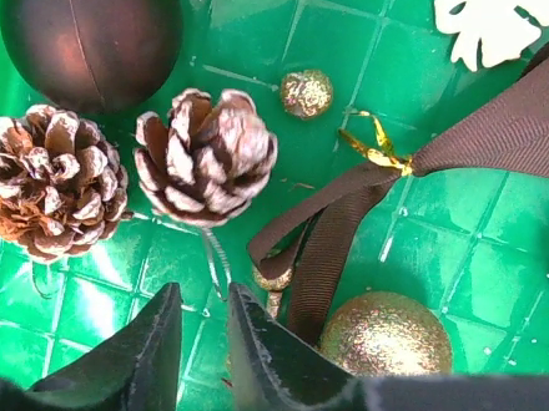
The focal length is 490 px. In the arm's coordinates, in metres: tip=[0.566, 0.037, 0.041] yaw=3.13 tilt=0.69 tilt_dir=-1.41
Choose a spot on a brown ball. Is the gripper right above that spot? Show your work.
Brown ball: at (90, 18)
Spot straight below the gripper: (211, 276)
Gap right in the picture ≈ -0.022 m
Gap up in the picture ≈ 0.076 m
Picture right, in the arm's axes = (cos(yaw), sin(yaw)) = (cos(3.13), sin(3.13)) = (-1.000, 0.012)
Picture up, in the arm's axes = (-sin(yaw), cos(yaw)) = (-0.012, -1.000)
Move = gap right × picture right + gap up × picture up = -0.022 × (-1.000, 0.012) + 0.076 × (-0.012, -1.000) = (0.021, -0.076) m
Target = tip + move = (0.566, 0.037) + (0.021, -0.076) = (0.587, -0.039) m
Distance to move = √(0.021² + (-0.076)²) = 0.079 m
Lined up (within 0.02 m)? 0.079 ≥ 0.02, so no
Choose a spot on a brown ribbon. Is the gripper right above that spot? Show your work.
Brown ribbon: at (502, 130)
Spot straight below the gripper: (211, 276)
Gap right in the picture ≈ 0.082 m
Gap up in the picture ≈ 0.049 m
Picture right, in the arm's axes = (cos(yaw), sin(yaw)) = (cos(3.13), sin(3.13)) = (-1.000, 0.012)
Picture up, in the arm's axes = (-sin(yaw), cos(yaw)) = (-0.012, -1.000)
Move = gap right × picture right + gap up × picture up = 0.082 × (-1.000, 0.012) + 0.049 × (-0.012, -1.000) = (-0.083, -0.048) m
Target = tip + move = (0.566, 0.037) + (-0.083, -0.048) = (0.483, -0.011) m
Distance to move = √((-0.083)² + (-0.048)²) = 0.096 m
Lined up (within 0.02 m)? 0.096 ≥ 0.02, so no
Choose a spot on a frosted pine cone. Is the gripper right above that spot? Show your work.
Frosted pine cone: at (205, 155)
Spot straight below the gripper: (211, 276)
Gap right in the picture ≈ 0.005 m
Gap up in the picture ≈ 0.043 m
Picture right, in the arm's axes = (cos(yaw), sin(yaw)) = (cos(3.13), sin(3.13)) = (-1.000, 0.012)
Picture up, in the arm's axes = (-sin(yaw), cos(yaw)) = (-0.012, -1.000)
Move = gap right × picture right + gap up × picture up = 0.005 × (-1.000, 0.012) + 0.043 × (-0.012, -1.000) = (-0.006, -0.043) m
Target = tip + move = (0.566, 0.037) + (-0.006, -0.043) = (0.560, -0.006) m
Distance to move = √((-0.006)² + (-0.043)²) = 0.043 m
Lined up (within 0.02 m)? 0.043 ≥ 0.02, so no
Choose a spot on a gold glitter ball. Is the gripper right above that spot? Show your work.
Gold glitter ball: at (386, 334)
Spot straight below the gripper: (211, 276)
Gap right in the picture ≈ 0.054 m
Gap up in the picture ≈ -0.007 m
Picture right, in the arm's axes = (cos(yaw), sin(yaw)) = (cos(3.13), sin(3.13)) = (-1.000, 0.012)
Picture up, in the arm's axes = (-sin(yaw), cos(yaw)) = (-0.012, -1.000)
Move = gap right × picture right + gap up × picture up = 0.054 × (-1.000, 0.012) + (-0.007) × (-0.012, -1.000) = (-0.054, 0.008) m
Target = tip + move = (0.566, 0.037) + (-0.054, 0.008) = (0.512, 0.045) m
Distance to move = √((-0.054)² + 0.008²) = 0.055 m
Lined up (within 0.02 m)? 0.055 ≥ 0.02, so no
